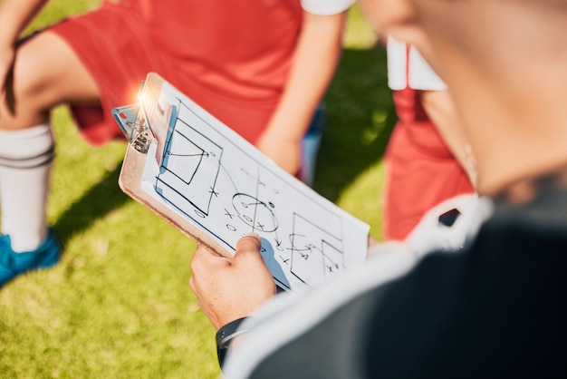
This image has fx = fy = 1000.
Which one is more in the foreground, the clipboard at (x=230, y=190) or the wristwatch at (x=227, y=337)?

the wristwatch

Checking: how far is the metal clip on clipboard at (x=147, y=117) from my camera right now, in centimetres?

~98.5 cm

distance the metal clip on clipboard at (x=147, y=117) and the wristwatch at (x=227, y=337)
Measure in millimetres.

~250 mm

